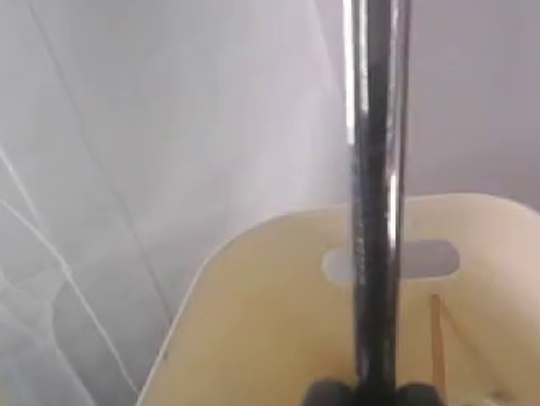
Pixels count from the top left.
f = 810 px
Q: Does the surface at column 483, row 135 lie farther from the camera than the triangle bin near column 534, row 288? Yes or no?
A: Yes
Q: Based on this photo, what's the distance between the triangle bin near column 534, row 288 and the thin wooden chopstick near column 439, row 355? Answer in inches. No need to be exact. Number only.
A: 4
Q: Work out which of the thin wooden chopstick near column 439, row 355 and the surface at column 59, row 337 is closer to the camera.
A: thin wooden chopstick near column 439, row 355
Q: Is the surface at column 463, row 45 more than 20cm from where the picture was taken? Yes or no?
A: Yes
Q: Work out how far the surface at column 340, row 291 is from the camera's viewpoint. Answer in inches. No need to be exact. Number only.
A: 18
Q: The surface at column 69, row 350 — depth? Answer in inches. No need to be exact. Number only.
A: 25
